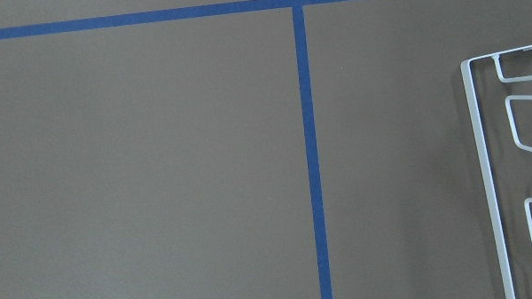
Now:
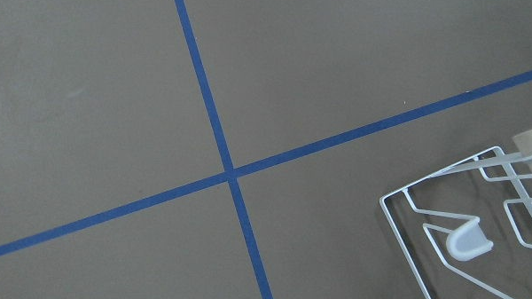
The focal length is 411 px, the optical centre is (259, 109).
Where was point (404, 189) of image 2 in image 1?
[495, 55]
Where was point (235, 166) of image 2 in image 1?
out of view
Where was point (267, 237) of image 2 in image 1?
[324, 77]
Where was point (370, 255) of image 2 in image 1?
[434, 118]
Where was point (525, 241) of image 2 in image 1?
out of view
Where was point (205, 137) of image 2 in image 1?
out of view
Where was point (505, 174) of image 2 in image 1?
out of view
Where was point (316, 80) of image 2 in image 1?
out of view
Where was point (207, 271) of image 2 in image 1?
[250, 99]
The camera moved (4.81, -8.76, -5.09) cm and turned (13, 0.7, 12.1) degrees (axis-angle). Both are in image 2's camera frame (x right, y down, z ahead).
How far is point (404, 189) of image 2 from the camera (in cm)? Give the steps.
Match in image 1: (495, 55)
Lens distortion: small
With the camera's turn undone = (495, 55) rotated by (-13, -0.7, -12.1) degrees = (478, 101)
Parallax in y = 101 − 189 = -88 px
Pixels from centre = 101 − 109 = -8 px
Depth = (focal length × move down − pixels from centre × move ahead) ÷ parallax = (411 × (-8.76) − (-8) × (-5.09)) ÷ (-88) = (-3600.36 − 40.72) ÷ (-88) = -3641.08 ÷ (-88) = 41.4 cm
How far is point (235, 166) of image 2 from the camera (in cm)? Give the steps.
Match in image 1: out of view, so can't triangulate
Depth ≈ 44.1 cm
